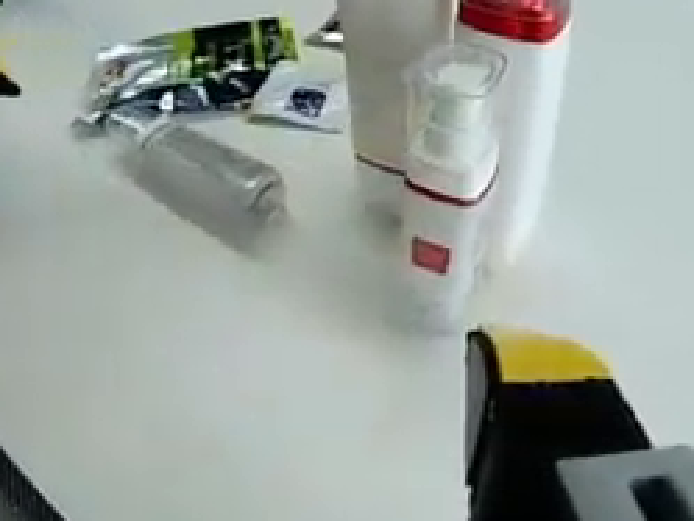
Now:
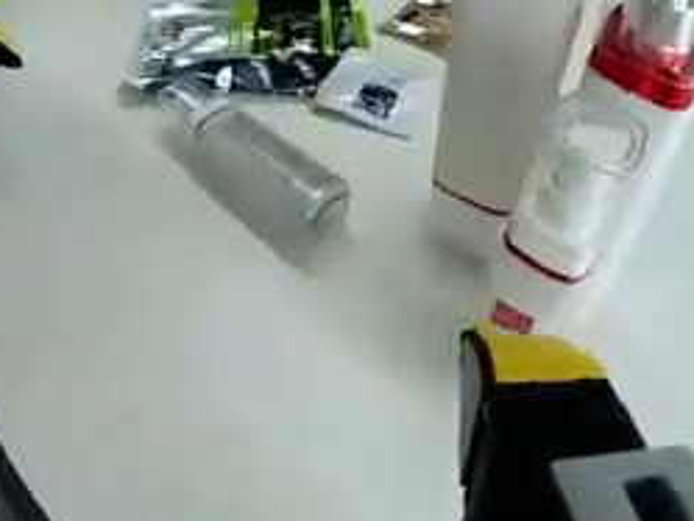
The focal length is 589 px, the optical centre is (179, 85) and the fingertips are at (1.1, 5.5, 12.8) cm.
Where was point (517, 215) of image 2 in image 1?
[410, 158]
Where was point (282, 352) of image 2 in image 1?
[240, 329]
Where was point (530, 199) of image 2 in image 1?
[419, 141]
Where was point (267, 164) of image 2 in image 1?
[206, 167]
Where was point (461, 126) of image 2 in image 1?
[364, 100]
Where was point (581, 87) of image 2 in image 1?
[454, 43]
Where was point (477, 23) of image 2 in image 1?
[360, 7]
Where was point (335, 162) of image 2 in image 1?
[269, 157]
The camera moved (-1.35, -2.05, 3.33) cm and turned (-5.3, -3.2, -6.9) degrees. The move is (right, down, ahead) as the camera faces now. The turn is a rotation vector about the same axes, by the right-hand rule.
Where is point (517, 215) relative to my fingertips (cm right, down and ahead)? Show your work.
Same point in image 1: (410, 158)
Lens distortion: too large to triangulate
Depth ~ 14.4 cm
Right of the camera ~ 9.6 cm
Down from the camera ~ 3.7 cm
From the fingertips = (right, down, depth) - fingertips = (9.6, 3.7, 14.4) - (1.1, 5.5, 12.8) = (8.5, -1.8, 1.6) cm
Between the fingers? no
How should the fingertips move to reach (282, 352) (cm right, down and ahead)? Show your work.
Same point in image 1: (240, 329)
Lens distortion: too large to triangulate
Depth ~ 21.4 cm
Right of the camera ~ 4.1 cm
Down from the camera ~ 10.6 cm
From the fingertips = (right, down, depth) - fingertips = (4.1, 10.6, 21.4) - (1.1, 5.5, 12.8) = (3.0, 5.1, 8.6) cm
Between the fingers? no
